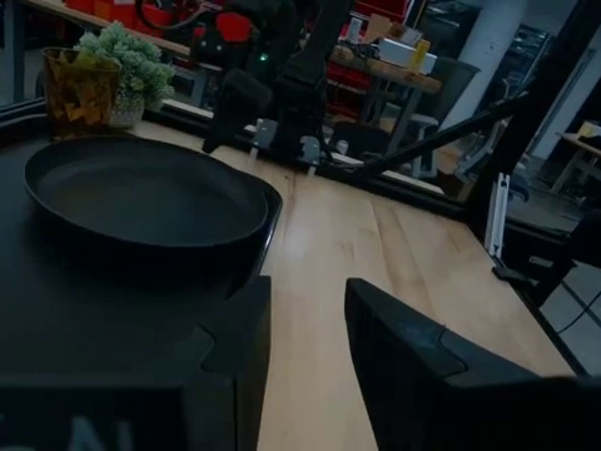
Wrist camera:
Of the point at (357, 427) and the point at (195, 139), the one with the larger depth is the point at (195, 139).
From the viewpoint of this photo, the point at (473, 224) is 75.9 cm away.
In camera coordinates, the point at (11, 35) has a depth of 242.5 cm.
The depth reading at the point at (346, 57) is 224.6 cm.
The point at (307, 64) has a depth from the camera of 63.9 cm.
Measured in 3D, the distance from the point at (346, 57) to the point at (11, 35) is 208.4 cm.
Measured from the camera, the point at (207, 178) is 54.7 cm away.
